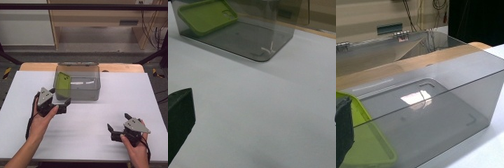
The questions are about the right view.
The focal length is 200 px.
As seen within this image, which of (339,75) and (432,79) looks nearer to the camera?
(339,75)

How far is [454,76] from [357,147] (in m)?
0.226

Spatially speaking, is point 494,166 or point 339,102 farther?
point 494,166

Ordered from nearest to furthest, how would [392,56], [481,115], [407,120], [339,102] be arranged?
[339,102]
[407,120]
[481,115]
[392,56]

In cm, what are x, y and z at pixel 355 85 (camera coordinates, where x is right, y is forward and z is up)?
(-11.0, 32.9, -0.3)

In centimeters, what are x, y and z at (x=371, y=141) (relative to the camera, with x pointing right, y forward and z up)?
(-4.1, 16.1, -4.8)

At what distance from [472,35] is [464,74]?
4.321 ft

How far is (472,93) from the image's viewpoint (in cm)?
21.4

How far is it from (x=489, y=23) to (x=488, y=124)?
1.399 metres

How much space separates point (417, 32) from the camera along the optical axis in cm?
34.2

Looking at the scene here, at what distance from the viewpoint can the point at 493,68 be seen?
0.266 meters

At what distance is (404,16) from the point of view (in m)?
1.495

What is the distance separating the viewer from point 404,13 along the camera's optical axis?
1.481 m

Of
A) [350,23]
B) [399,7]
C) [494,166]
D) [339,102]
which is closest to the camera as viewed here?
[339,102]

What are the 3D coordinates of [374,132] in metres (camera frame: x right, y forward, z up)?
(-0.038, 0.157, -0.040)

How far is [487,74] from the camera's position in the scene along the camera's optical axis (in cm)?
27.7

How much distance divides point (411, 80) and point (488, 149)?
0.200 meters

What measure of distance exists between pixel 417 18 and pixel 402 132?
150.3 centimetres

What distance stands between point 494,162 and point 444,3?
1.604 meters

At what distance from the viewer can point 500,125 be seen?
0.290 meters

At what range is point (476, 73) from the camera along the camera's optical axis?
29.4cm

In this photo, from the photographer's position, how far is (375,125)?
0.154 metres
